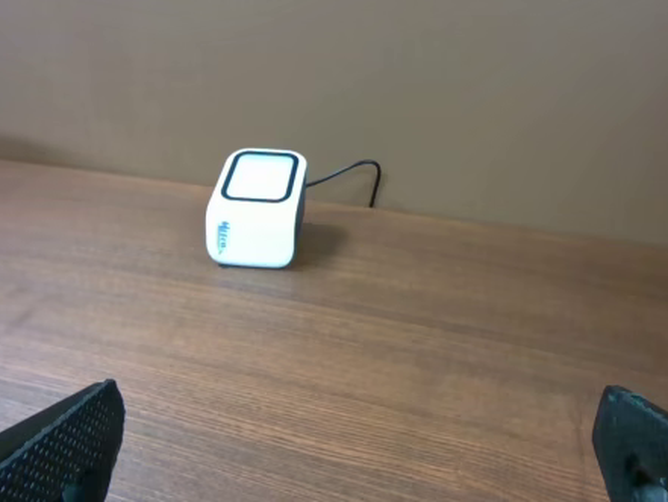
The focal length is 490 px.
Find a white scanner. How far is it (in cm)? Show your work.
Position in the image: (253, 214)
Edge pixels: (210, 204), (302, 211)
Span in the image = sqrt((302 - 210)**2 + (211 - 204)**2) = 92 px
True span ~ 9.2 cm
Distance = focal length * true span / span in the image = 490 * 9.2 / 92 = 49.0 cm
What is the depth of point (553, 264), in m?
0.537
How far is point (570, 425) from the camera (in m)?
0.332
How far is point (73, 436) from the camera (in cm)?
7.9
